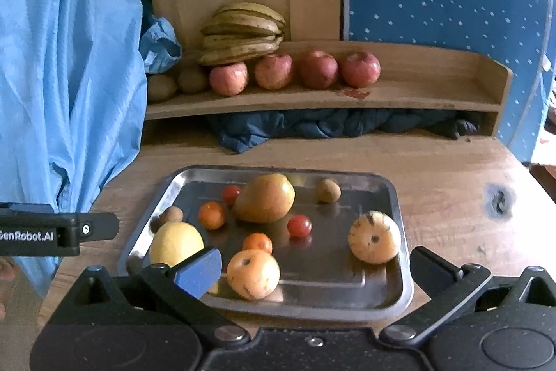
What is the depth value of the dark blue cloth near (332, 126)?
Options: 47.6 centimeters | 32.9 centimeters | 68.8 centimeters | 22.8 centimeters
47.6 centimeters

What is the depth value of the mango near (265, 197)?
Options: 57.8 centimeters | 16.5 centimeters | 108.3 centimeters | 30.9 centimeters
30.9 centimeters

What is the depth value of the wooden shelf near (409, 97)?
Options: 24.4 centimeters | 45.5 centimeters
45.5 centimeters

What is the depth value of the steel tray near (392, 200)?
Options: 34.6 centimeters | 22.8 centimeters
34.6 centimeters

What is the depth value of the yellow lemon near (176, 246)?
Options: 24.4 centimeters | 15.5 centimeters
24.4 centimeters

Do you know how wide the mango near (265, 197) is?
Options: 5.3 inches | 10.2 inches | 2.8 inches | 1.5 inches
2.8 inches

